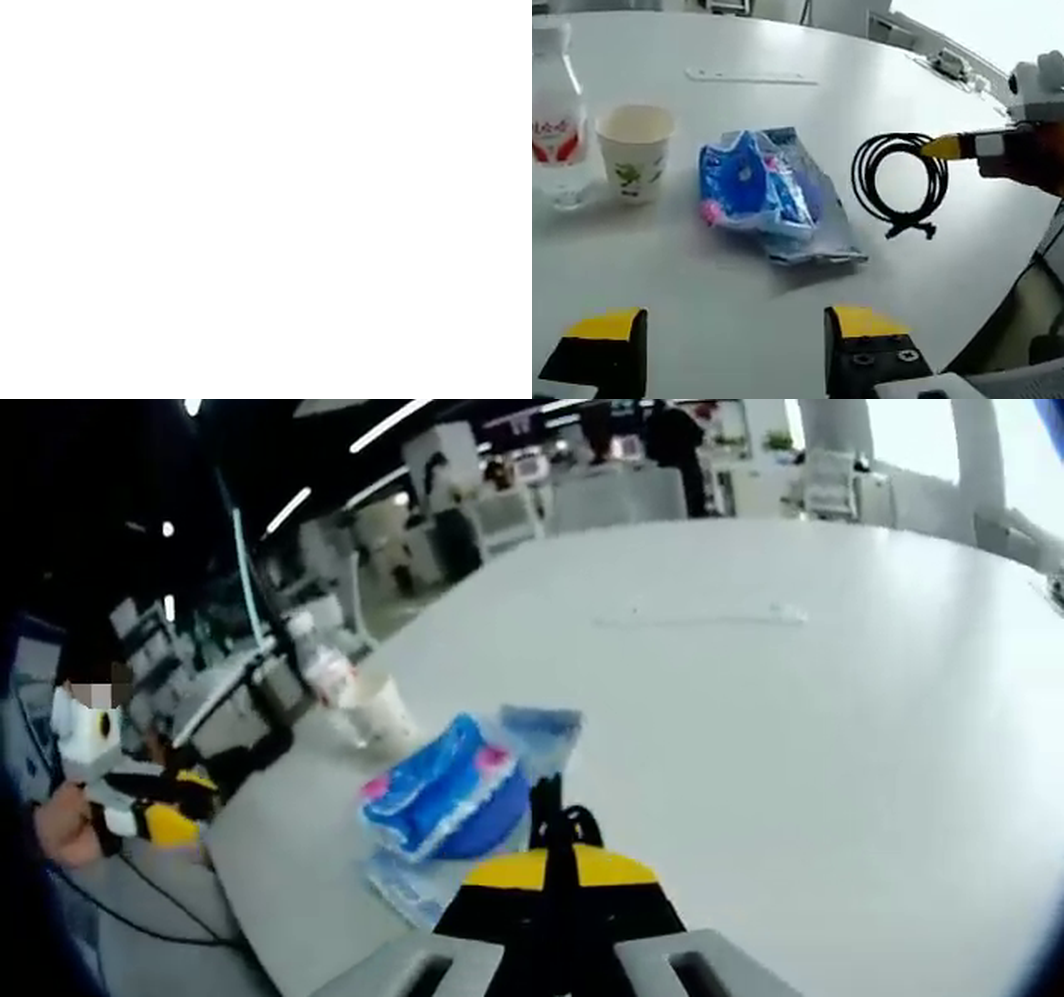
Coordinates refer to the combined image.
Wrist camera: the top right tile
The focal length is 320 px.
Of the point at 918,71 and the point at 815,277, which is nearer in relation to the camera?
the point at 815,277

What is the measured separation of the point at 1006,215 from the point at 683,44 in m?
0.801

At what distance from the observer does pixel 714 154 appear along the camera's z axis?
0.347 m

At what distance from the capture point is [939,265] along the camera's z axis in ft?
1.198

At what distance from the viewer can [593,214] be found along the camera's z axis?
0.256 m

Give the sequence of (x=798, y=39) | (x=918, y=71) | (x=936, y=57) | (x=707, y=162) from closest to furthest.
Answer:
(x=707, y=162), (x=798, y=39), (x=918, y=71), (x=936, y=57)

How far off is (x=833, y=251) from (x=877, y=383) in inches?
9.41

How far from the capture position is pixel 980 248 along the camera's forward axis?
0.419 m

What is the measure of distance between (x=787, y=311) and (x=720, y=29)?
870 millimetres

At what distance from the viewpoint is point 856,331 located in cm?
10.0

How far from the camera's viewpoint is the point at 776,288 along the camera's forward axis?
272 mm

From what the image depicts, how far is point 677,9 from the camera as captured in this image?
2.709 m

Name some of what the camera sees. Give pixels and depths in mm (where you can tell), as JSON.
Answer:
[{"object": "black cable coil", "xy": [900, 183]}, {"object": "white desk", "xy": [743, 310], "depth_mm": 246}]

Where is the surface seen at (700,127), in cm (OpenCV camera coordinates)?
(-13.3, -9.9, 41.7)

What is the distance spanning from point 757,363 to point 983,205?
49.0 centimetres

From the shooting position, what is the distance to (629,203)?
0.279m

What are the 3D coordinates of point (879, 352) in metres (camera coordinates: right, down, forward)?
(0.026, 0.046, 0.087)

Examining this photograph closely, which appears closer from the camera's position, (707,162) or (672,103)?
(707,162)
